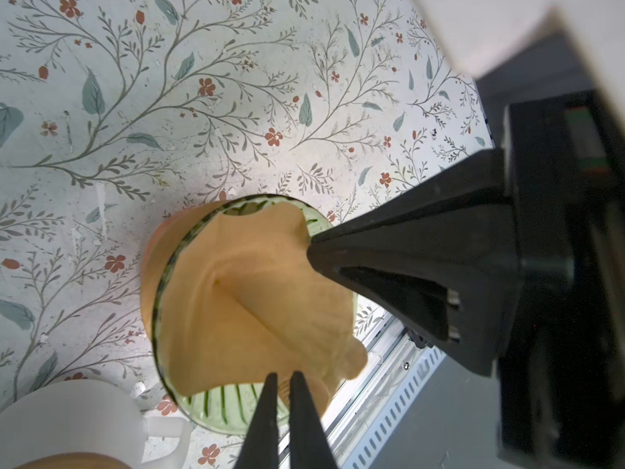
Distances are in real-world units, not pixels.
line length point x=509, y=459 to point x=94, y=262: 0.257 metres
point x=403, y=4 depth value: 0.387 metres
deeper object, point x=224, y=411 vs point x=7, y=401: point x=7, y=401
